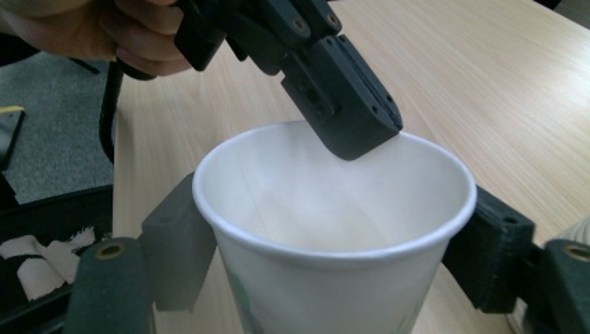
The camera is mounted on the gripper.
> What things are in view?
a white paper cup, black gripper fingers, a hand, a wooden table
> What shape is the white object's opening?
round
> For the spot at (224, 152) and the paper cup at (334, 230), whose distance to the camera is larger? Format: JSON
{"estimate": "paper cup at (334, 230)"}
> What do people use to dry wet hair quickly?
a hair dryer
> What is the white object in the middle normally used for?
It is normally used for holding drinks.
